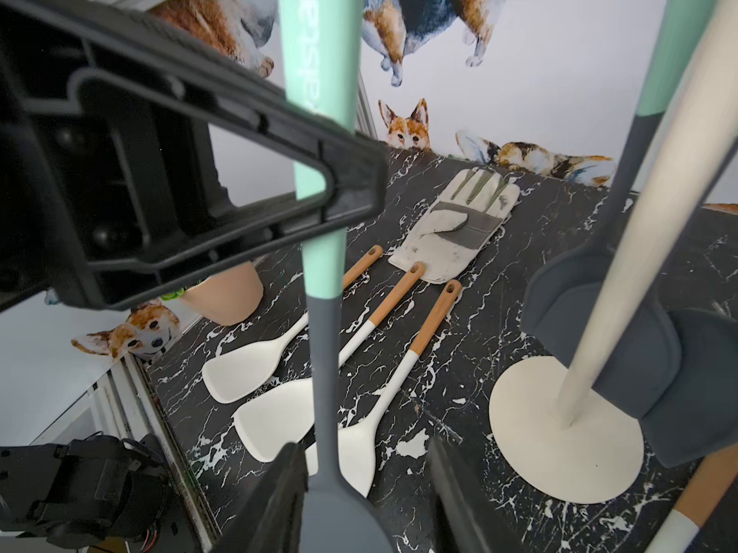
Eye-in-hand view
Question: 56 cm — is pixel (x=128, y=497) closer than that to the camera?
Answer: Yes

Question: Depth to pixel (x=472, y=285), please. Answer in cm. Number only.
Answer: 47.1

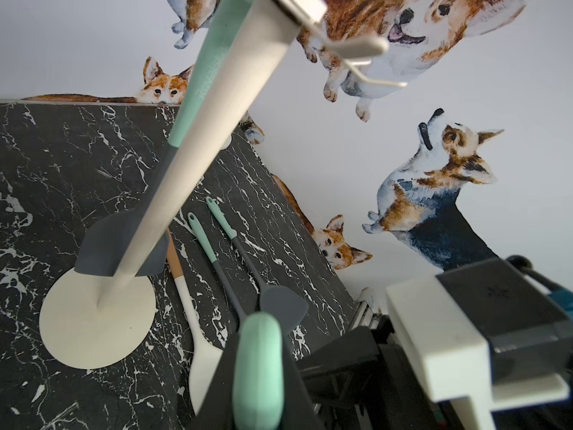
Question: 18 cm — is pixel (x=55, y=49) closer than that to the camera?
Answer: No

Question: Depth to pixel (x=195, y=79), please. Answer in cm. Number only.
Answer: 13.2

